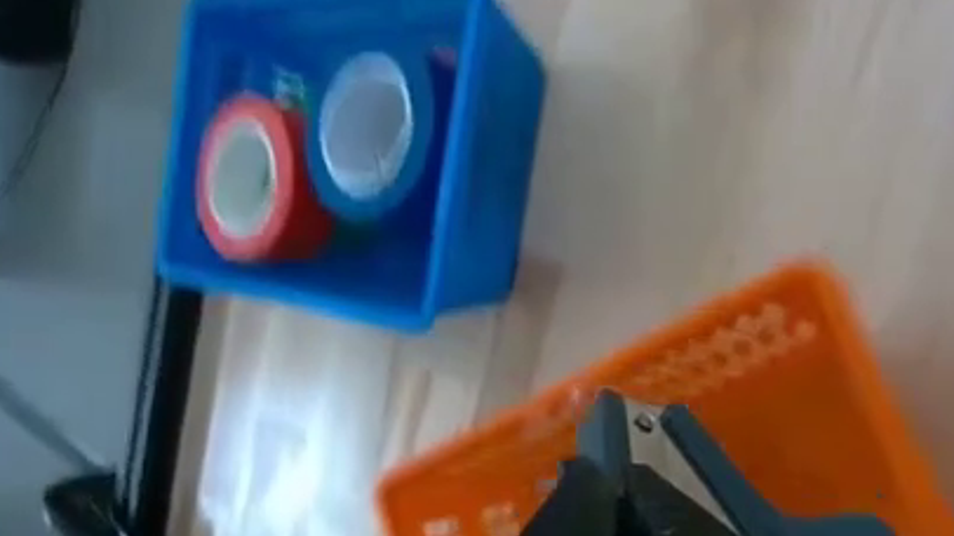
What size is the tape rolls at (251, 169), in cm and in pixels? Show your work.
Actual size ≈ 6.4 cm
Edges: (231, 98), (276, 259)
Size in the image = √((276 − 231)² + (259 − 98)²) = 167 px
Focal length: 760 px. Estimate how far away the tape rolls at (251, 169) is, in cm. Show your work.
Distance = focal length × actual size / size in the image = 760 × 6.4 / 167 = 29.1 cm
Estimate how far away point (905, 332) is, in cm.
21.0
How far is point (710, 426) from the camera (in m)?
0.233
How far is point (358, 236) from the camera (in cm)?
29.9
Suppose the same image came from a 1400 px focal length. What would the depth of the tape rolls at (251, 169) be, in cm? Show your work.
Distance = focal length × actual size / size in the image = 1400 × 6.4 / 167 = 53.7 cm
